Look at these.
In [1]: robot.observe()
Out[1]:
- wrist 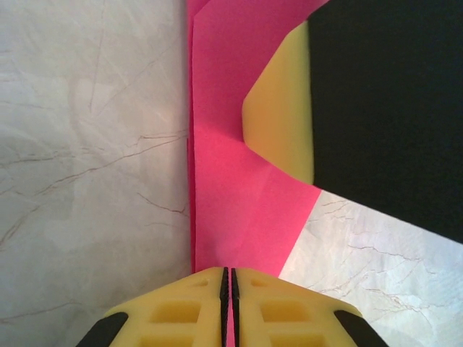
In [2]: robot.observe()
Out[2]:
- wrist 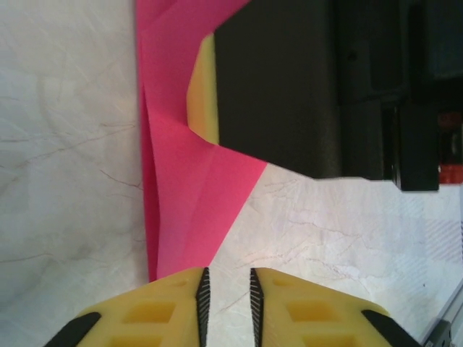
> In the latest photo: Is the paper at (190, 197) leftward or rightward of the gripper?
Going by the photo, left.
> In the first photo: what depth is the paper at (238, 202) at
It's about 10.5 cm away.
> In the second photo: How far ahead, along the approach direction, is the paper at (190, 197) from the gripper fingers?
4.6 cm or so.
